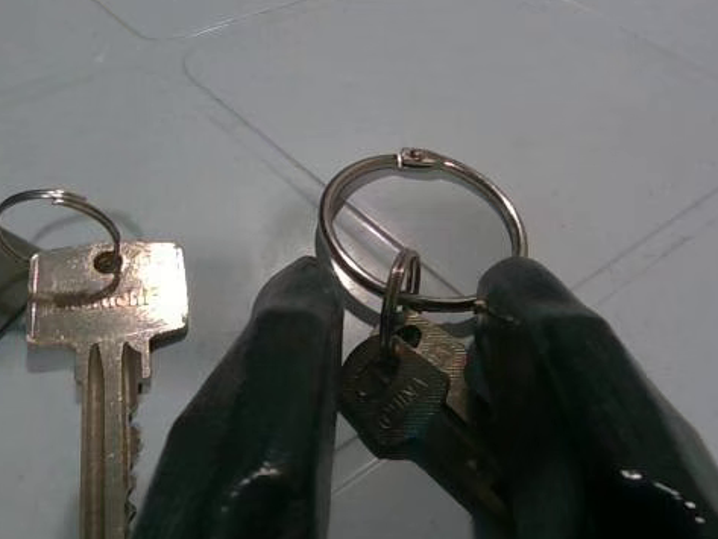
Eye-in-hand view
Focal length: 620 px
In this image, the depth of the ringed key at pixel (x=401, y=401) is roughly four inches.
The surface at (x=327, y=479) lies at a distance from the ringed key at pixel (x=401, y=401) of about one inch.
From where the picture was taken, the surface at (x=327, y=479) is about three inches away.
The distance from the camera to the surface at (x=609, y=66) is six inches.
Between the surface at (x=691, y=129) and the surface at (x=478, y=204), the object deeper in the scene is the surface at (x=691, y=129).
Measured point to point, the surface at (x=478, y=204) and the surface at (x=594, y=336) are two inches apart.
